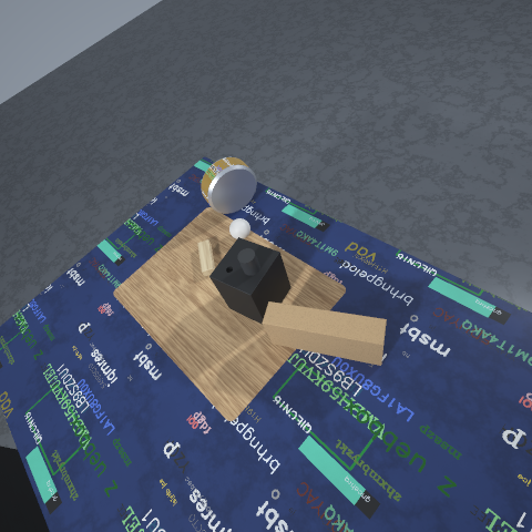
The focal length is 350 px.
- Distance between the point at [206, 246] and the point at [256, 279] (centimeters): 17 cm
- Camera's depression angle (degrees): 53°
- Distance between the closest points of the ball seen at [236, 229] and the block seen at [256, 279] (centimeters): 6 cm
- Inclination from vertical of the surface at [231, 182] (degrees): 0°
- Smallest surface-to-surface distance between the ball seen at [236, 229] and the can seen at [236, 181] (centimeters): 3 cm
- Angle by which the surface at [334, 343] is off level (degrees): 90°
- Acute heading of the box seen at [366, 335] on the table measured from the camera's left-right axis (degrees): 16°
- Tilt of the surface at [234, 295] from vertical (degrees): 0°
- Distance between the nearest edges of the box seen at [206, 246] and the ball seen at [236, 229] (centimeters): 4 cm
